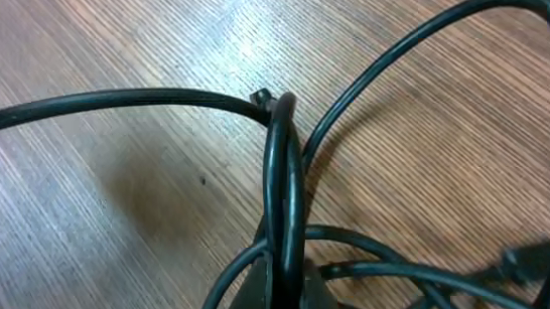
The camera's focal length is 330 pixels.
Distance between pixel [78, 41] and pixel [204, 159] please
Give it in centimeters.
Around 11.8 centimeters.
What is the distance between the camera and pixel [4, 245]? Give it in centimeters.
The depth is 18.5 centimeters.
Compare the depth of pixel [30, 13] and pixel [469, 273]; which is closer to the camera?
That would be pixel [469, 273].
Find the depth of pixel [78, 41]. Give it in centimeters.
It's 20.6 centimeters away.
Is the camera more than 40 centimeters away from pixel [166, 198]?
No.
